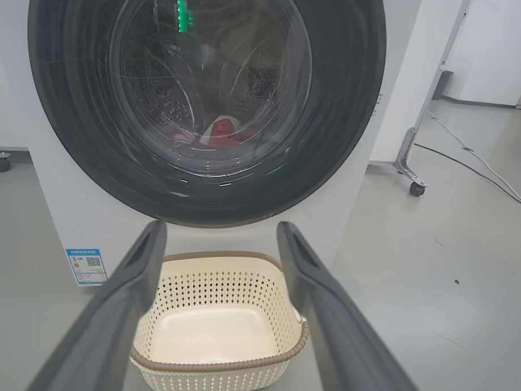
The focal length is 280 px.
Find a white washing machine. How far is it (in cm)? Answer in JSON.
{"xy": [195, 88], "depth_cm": 45.9}
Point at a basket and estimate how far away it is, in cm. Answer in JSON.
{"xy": [220, 338], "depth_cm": 51.0}
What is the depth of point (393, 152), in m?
1.118
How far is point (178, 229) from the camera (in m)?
0.506
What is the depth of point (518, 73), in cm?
247.9
